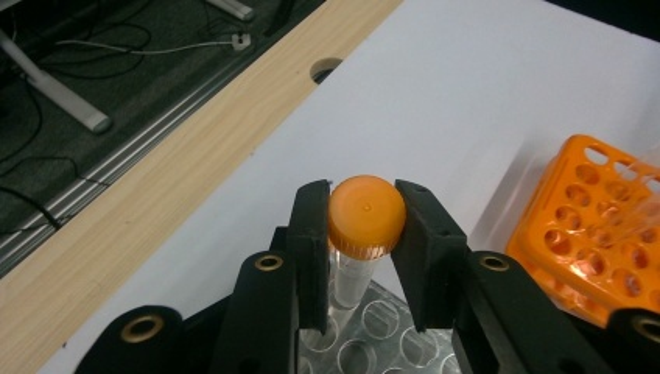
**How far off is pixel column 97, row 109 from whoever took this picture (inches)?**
around 45.0 in

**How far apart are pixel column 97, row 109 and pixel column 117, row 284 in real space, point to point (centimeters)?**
around 111.9 cm

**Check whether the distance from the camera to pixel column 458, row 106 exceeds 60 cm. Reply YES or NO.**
NO

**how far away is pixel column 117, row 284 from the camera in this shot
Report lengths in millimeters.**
around 277 mm

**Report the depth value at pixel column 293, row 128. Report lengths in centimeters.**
around 33.0 cm

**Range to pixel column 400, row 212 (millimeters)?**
around 92 mm

